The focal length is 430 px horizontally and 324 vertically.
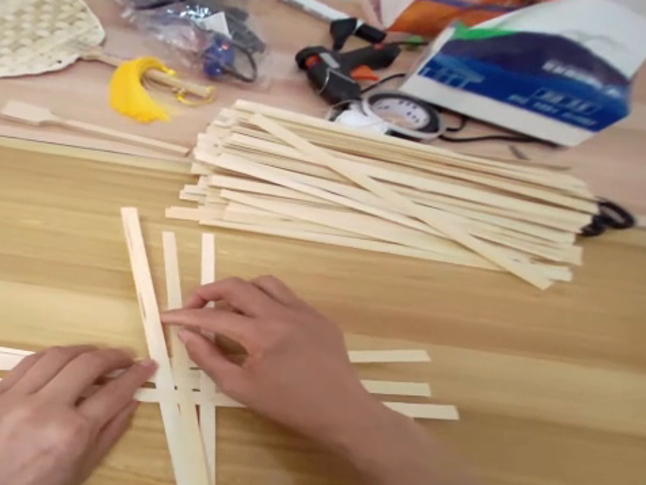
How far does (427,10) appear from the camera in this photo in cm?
60.1

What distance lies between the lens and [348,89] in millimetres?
496

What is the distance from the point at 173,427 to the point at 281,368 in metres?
0.09

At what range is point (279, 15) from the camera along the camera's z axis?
1.928 ft

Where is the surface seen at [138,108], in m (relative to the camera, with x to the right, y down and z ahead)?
(-0.164, -0.171, 0.399)

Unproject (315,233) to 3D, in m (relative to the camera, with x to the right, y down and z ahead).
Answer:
(-0.006, -0.009, 0.383)

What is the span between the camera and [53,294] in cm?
25.6

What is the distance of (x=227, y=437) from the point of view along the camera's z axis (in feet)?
0.82

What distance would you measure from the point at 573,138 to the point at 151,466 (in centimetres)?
55.5

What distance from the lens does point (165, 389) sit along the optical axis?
0.808 feet

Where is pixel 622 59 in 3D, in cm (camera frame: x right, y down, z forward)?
(23.5, -20.5, 56.4)

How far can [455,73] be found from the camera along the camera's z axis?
52.6 cm

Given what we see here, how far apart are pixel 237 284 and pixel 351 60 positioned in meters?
0.39

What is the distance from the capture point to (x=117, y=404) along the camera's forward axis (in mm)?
191

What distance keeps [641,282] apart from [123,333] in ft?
1.48

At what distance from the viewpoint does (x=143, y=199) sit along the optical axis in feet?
1.12
